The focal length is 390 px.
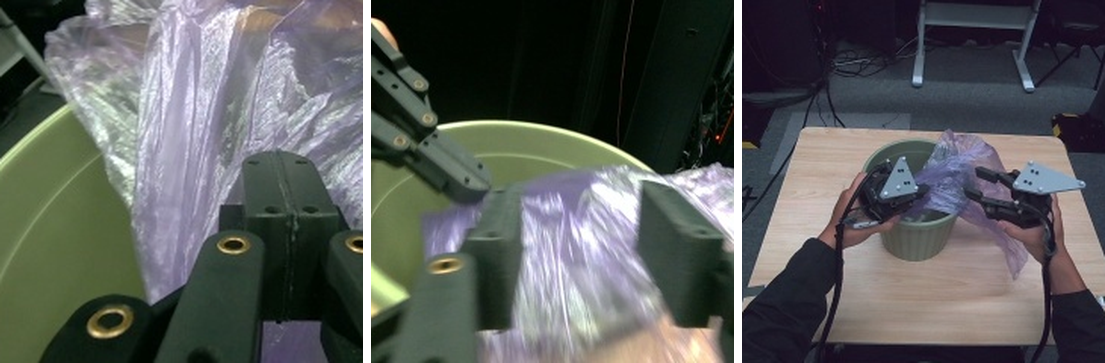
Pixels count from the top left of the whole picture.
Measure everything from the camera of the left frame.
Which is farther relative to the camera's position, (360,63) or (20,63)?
(20,63)

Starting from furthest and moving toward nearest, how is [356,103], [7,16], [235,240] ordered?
[7,16] → [356,103] → [235,240]

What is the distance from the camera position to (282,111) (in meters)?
0.12

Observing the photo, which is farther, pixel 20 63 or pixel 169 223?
pixel 20 63

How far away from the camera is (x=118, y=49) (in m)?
0.17

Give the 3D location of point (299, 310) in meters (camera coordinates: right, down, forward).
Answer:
(0.028, 0.031, 0.088)

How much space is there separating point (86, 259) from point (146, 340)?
0.567 ft

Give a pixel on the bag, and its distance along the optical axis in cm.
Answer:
[294, 82], 12.6 cm

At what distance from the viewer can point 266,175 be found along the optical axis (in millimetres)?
96

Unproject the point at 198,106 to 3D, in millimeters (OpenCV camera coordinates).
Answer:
(6, -25, 128)

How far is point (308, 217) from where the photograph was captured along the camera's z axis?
78 mm

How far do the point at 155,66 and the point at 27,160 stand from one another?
0.10 m

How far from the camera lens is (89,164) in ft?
0.72

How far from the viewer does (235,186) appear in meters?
0.11

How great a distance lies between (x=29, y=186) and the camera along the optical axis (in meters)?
0.21

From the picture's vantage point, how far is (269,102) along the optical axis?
0.12 m

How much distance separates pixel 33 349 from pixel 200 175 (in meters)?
0.13
